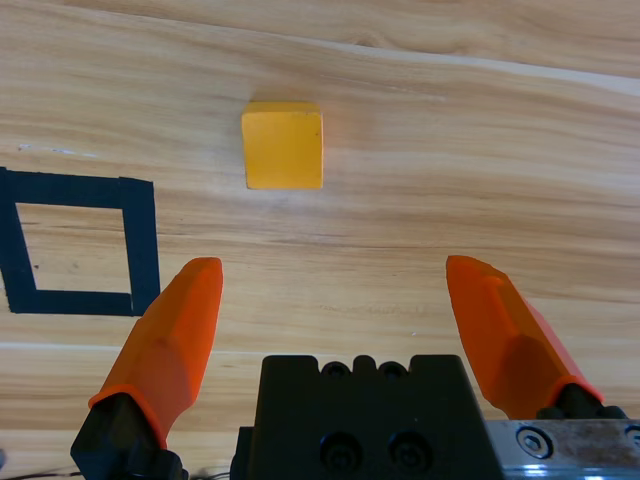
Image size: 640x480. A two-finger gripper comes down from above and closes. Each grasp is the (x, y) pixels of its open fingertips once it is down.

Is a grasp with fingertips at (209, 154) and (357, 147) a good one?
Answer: Yes

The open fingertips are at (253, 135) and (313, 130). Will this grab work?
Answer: No

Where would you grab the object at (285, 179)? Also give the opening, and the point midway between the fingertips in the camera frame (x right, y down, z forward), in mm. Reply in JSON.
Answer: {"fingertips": [[228, 140], [337, 138]], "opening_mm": 61, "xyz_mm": [-20, -61, 220]}

